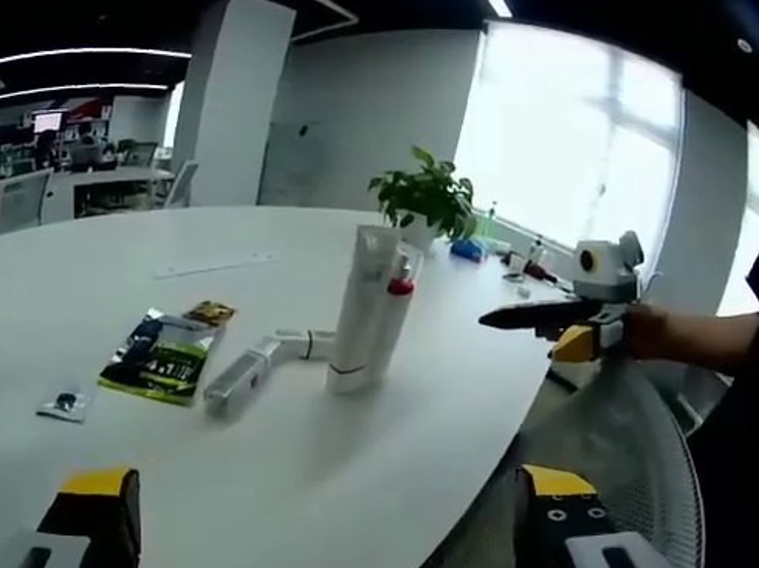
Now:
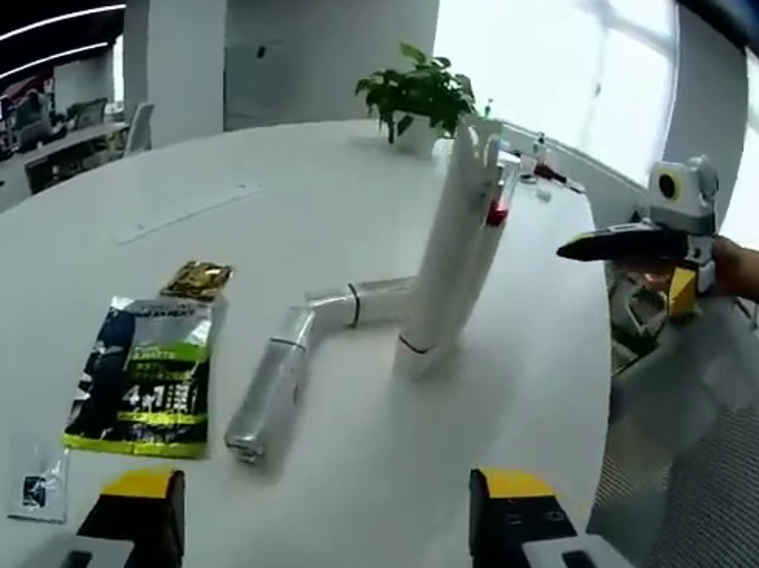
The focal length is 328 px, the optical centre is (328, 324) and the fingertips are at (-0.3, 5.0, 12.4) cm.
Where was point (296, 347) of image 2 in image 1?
[263, 358]
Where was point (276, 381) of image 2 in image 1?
[245, 374]
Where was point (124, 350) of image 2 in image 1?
[152, 340]
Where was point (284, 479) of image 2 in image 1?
[238, 426]
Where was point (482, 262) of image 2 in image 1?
[390, 321]
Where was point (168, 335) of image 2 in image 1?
[183, 338]
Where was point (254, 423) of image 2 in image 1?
[224, 387]
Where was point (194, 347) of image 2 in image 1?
[199, 349]
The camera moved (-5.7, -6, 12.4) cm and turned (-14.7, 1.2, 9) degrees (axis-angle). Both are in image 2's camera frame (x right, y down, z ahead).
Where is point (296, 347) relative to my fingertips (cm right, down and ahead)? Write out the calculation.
Same point in image 1: (263, 358)
Lens distortion: small
Corrected for the turn = (263, 358) rotated by (14.7, -1.2, -9) degrees = (255, 284)
Disparity in y = 284 − 347 = -63 px
Pixels from centre = 284 − 324 = -40 px
Depth = (focal length × move down − pixels from centre × move ahead) ÷ disparity = (328 × (-6) − (-40) × 12.4) ÷ (-63) = (-1968 − (-496)) ÷ (-63) = -1472 ÷ (-63) = 23.4 cm
Right of the camera = (x − centre x) × depth ÷ focal length = (296 − 328) × 23.4 ÷ 328 = -2.3 cm
Down from the camera = (y − centre y) × depth ÷ focal length = (347 − 324) × 23.4 ÷ 328 = 1.6 cm
Offset = (right, down, depth) − fingertips = (-2.3, 1.6, 23.4) − (-0.3, 5.0, 12.4) = (-2.0, -3.4, 11.0) cm
Is that point where the fingertips would close? no
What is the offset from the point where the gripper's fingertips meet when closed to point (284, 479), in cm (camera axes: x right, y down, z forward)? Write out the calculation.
Same point in image 1: (238, 426)
Lens distortion: small
Corrected for the turn = (238, 426) rotated by (14.7, -1.2, -9) degrees = (245, 352)
Disparity in y = 352 − 479 = -127 px
Pixels from centre = 352 − 324 = 28 px
Depth = (focal length × move down − pixels from centre × move ahead) ÷ disparity = (328 × (-6) − 28 × 12.4) ÷ (-127) = (-1968 − 347.2) ÷ (-127) = -2315.2 ÷ (-127) = 18.2 cm
Right of the camera ≈ -2.7 cm
Down from the camera ≈ 9.3 cm
Offset = (right, down, depth) − fingertips = (-2.7, 9.3, 18.2) − (-0.3, 5.0, 12.4) = (-2.4, 4.3, 5.8) cm
Is that point where the fingertips would close? no
